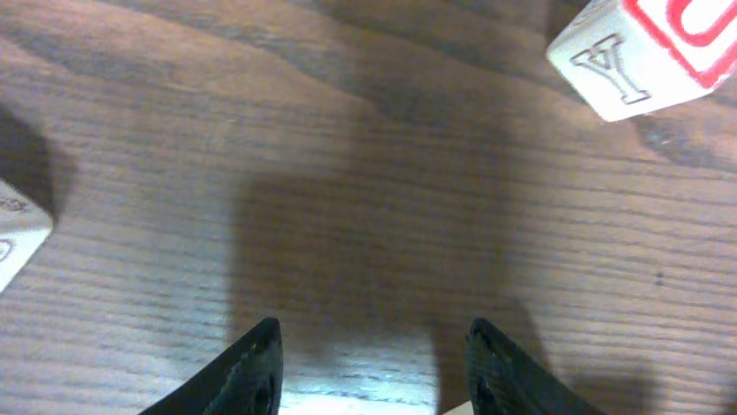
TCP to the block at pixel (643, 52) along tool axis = 0.022 meters
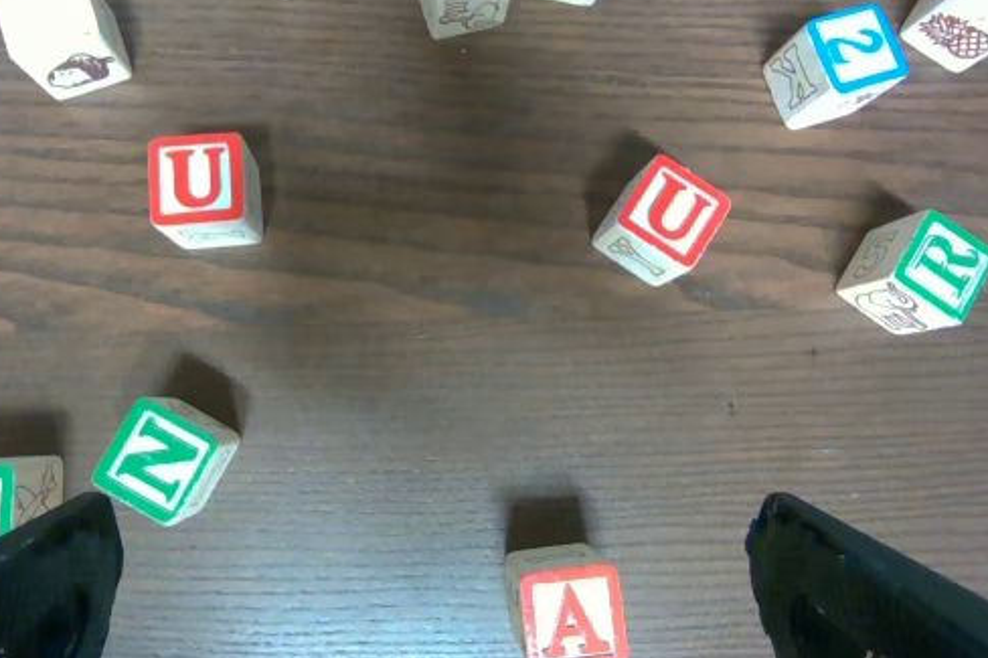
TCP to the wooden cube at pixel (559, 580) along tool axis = 0.069 meters
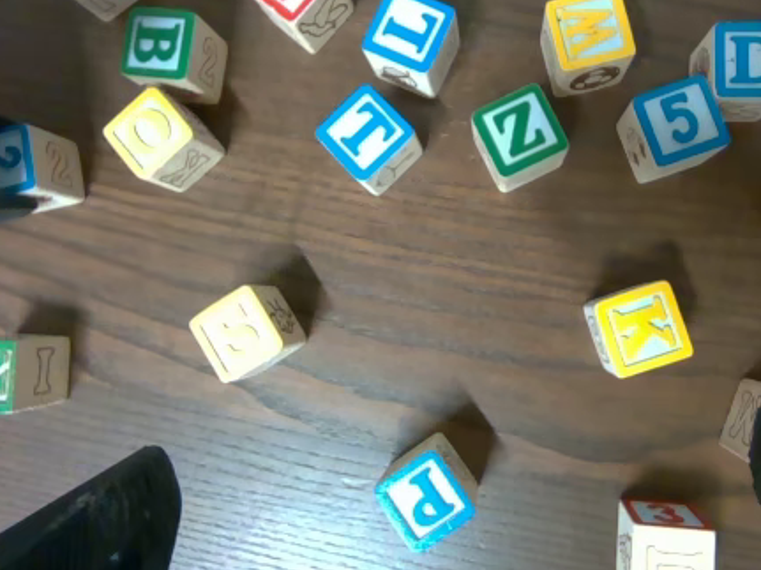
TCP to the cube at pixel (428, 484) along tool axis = 0.093 meters
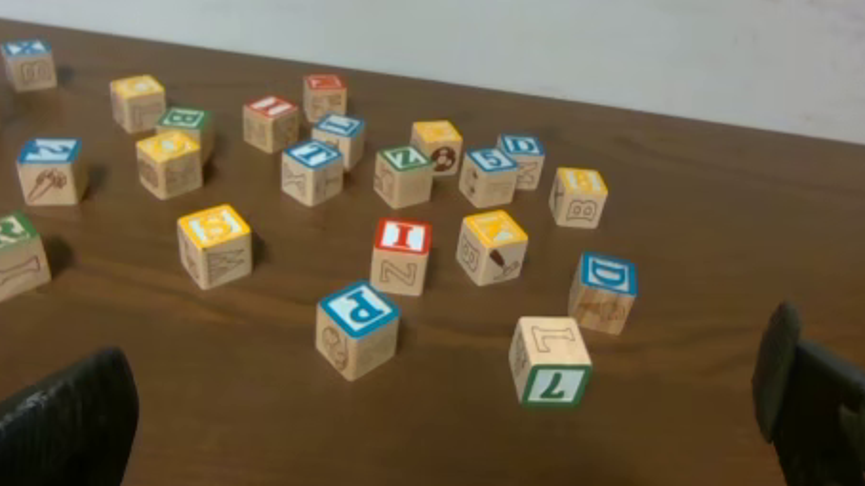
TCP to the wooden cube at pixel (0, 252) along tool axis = 0.181 meters
